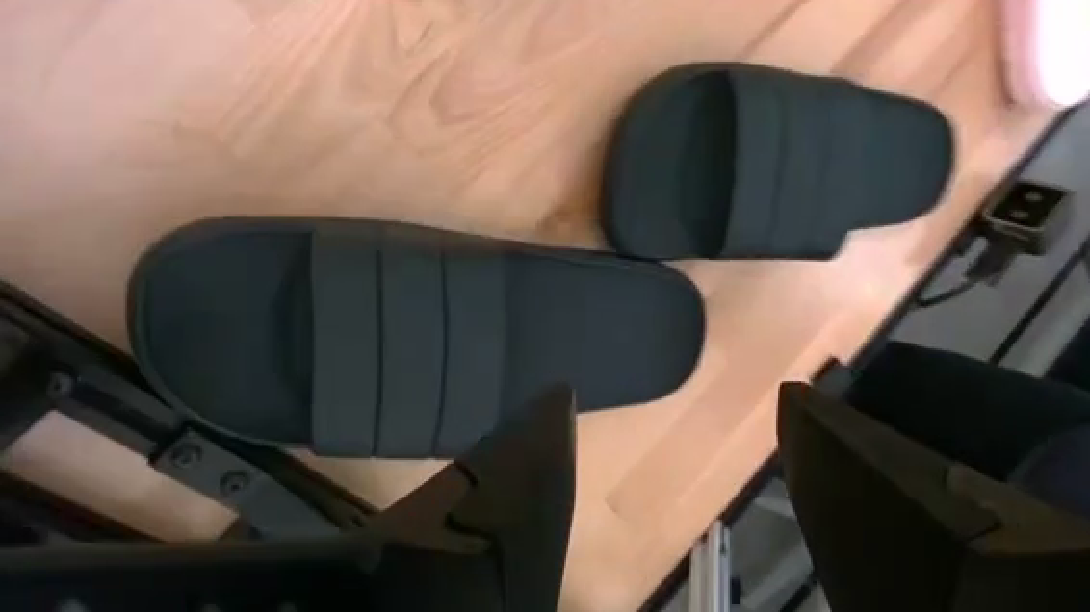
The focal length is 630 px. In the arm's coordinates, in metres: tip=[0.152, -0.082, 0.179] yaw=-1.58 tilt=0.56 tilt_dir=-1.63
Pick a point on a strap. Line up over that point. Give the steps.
Strap: pixel (472, 268)
Going straight down, the gripper lands at: (408, 201)
Error right in the picture ≈ 0.008 m
Error up in the picture ≈ -0.016 m
Picture right, in the arm's axes = (cos(yaw), sin(yaw)) = (cos(-1.58), sin(-1.58)) = (-0.009, -1.000)
Picture up, in the arm's axes = (-sin(yaw), cos(yaw)) = (1.000, -0.009)
Move = error right × picture right + error up × picture up = 0.008 × (-0.009, -1.000) + (-0.016) × (1.000, -0.009) = (-0.016, -0.008) m
Goal = tip + move = (0.152, -0.082) + (-0.016, -0.008) = (0.136, -0.090) m
Length of the move = √((-0.016)² + (-0.008)²) = 0.018 m
Lined up already (within 0.02 m)? 0.018 < 0.02, so yes
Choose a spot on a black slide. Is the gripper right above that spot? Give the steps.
Black slide: pixel (767, 160)
Going straight down, the gripper lands at: (408, 201)
Error right in the picture ≈ 0.150 m
Error up in the picture ≈ 0.011 m
Picture right, in the arm's axes = (cos(yaw), sin(yaw)) = (cos(-1.58), sin(-1.58)) = (-0.009, -1.000)
Picture up, in the arm's axes = (-sin(yaw), cos(yaw)) = (1.000, -0.009)
Move = error right × picture right + error up × picture up = 0.150 × (-0.009, -1.000) + 0.011 × (1.000, -0.009) = (0.010, -0.150) m
Goal = tip + move = (0.152, -0.082) + (0.010, -0.150) = (0.162, -0.232) m
Length of the move = √(0.010² + (-0.150)²) = 0.150 m
Lined up (within 0.02 m)? 0.150 ≥ 0.02, so no
